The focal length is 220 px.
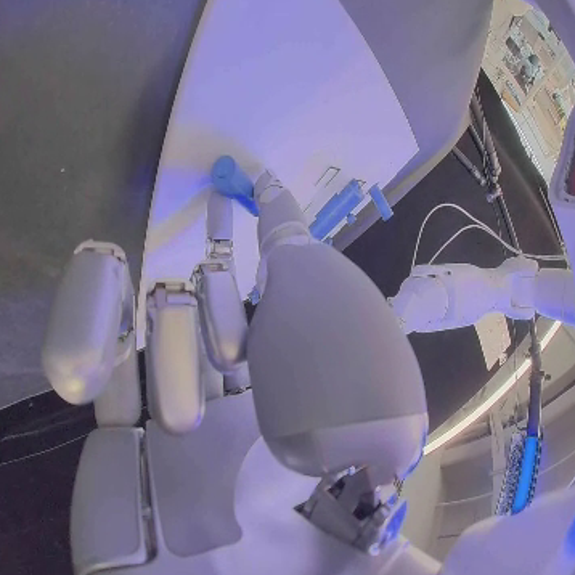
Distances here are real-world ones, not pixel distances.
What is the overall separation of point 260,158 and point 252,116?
0.027m

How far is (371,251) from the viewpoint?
31.63 inches

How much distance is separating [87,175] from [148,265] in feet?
0.257

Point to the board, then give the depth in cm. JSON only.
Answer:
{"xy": [315, 58], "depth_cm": 7.9}

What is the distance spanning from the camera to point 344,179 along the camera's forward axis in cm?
20.0

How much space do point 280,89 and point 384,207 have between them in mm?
236

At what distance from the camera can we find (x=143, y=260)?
127 millimetres

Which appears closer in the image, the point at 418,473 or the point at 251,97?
the point at 251,97

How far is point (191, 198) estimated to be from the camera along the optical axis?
110mm

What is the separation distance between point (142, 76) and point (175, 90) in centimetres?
1.5

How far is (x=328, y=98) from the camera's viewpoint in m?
0.106

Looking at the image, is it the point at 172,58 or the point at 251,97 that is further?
the point at 251,97

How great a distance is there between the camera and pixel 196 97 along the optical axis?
65 mm

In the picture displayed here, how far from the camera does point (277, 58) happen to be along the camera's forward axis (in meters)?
0.070

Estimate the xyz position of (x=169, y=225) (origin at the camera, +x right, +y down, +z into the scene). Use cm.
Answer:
(-7.1, -2.9, 11.6)

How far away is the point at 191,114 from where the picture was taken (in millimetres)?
70

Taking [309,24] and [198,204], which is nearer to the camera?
[309,24]

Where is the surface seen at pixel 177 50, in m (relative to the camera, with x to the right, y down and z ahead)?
(-0.036, -0.066, 0.050)
